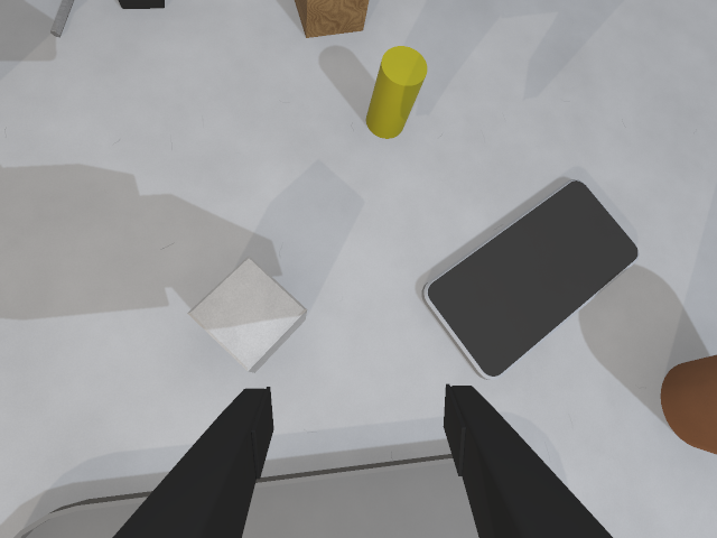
In this picture, how far from the camera is the phone near [529, 278] in inches?
Answer:
10.9 in
If you measured straight from the phone near [529, 278] to the cube near [249, 314] with a ruler, what would you get in inches?
Answer:
7.1 in
i need the depth for the cube near [249, 314]
I need it in inches.
Answer:
8.4 in
How far is the spot at pixel [499, 215] from me, looking through this camera in inches?
Answer:
11.6 in
